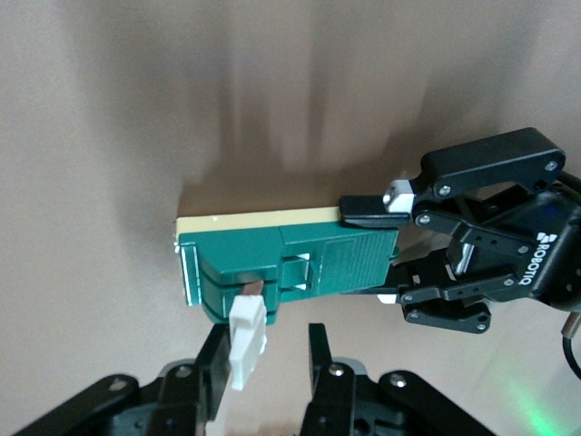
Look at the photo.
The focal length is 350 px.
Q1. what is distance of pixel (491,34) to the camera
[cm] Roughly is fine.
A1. Approximately 17 cm.

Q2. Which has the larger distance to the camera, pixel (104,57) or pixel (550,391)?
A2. My answer is pixel (550,391).

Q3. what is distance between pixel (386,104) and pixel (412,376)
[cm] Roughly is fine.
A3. About 13 cm, straight-line.

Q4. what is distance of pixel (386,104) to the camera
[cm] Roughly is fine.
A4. Its depth is about 18 cm.

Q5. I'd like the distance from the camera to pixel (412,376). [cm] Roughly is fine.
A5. The camera is 11 cm from pixel (412,376).

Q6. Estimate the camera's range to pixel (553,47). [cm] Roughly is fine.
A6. 18 cm, roughly.

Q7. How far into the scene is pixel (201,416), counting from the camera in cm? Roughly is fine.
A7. Depth: 10 cm.

